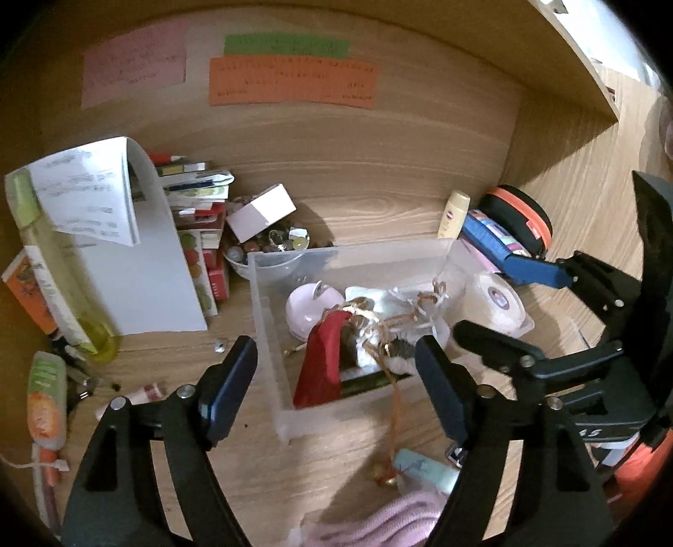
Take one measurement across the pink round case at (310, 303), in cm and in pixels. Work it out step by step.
Physical size ≈ 5.8 cm
Opposite edges: (288, 326), (329, 285)
Size in the image = sqrt((329 - 288)^2 + (326 - 285)^2) = 58 px
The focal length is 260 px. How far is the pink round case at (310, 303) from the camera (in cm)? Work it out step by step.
Depth = focal length * physical size / size in the image = 260 * 5.8 / 58 = 26.0 cm
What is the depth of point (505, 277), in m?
0.353
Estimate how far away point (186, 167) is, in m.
0.220
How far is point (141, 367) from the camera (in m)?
0.200
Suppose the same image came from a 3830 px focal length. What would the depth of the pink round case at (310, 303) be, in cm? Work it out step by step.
Depth = focal length * physical size / size in the image = 3830 * 5.8 / 58 = 383.0 cm
